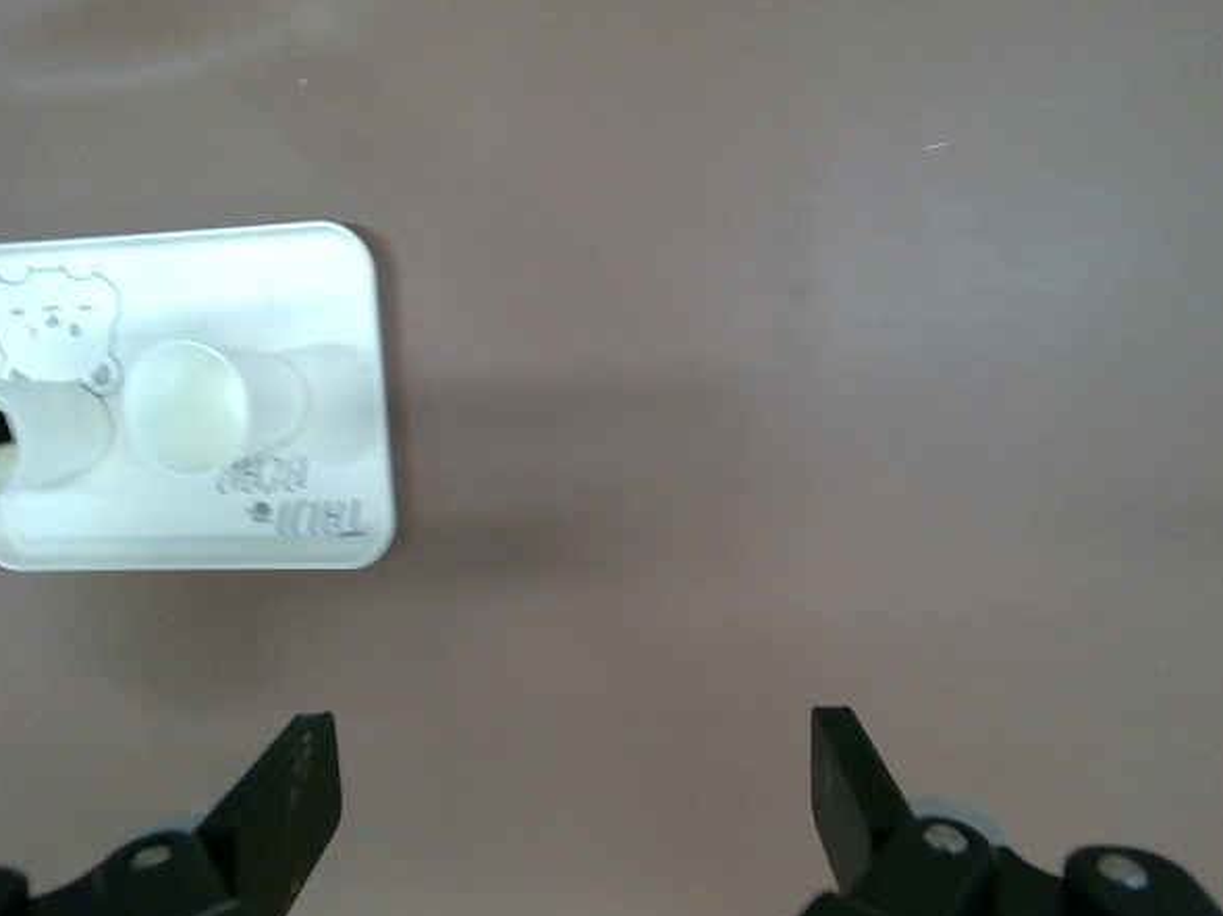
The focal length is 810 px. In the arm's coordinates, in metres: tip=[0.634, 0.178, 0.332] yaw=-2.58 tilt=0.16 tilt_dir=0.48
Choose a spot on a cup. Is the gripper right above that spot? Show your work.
Cup: at (204, 408)
Going straight down, the gripper lands at: (691, 473)
Error right in the picture ≈ -0.283 m
Error up in the picture ≈ 0.044 m
Picture right, in the arm's axes = (cos(yaw), sin(yaw)) = (cos(-2.58), sin(-2.58)) = (-0.846, -0.533)
Picture up, in the arm's axes = (-sin(yaw), cos(yaw)) = (0.533, -0.846)
Move = error right × picture right + error up × picture up = -0.283 × (-0.846, -0.533) + 0.044 × (0.533, -0.846) = (0.263, 0.114) m
Goal = tip + move = (0.634, 0.178) + (0.263, 0.114) = (0.897, 0.292) m
Length of the move = √(0.263² + 0.114²) = 0.287 m
Lined up (within 0.02 m)? 0.287 ≥ 0.02, so no
